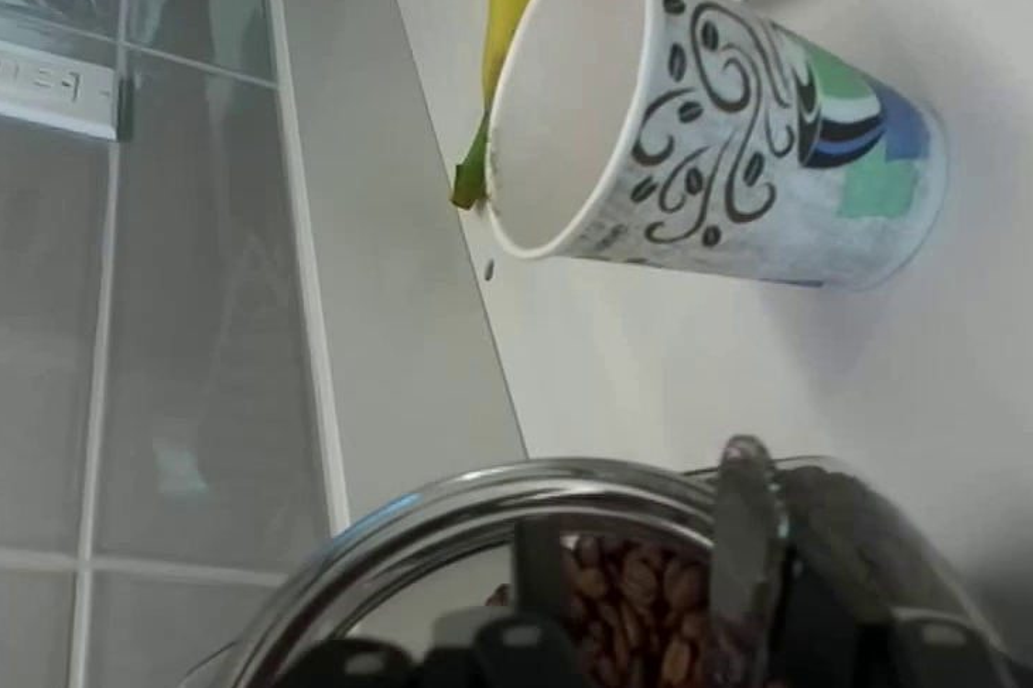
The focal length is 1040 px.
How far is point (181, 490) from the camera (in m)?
0.44
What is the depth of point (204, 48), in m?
0.68
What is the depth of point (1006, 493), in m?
0.27
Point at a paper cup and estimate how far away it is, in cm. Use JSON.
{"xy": [704, 151], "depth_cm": 25.8}
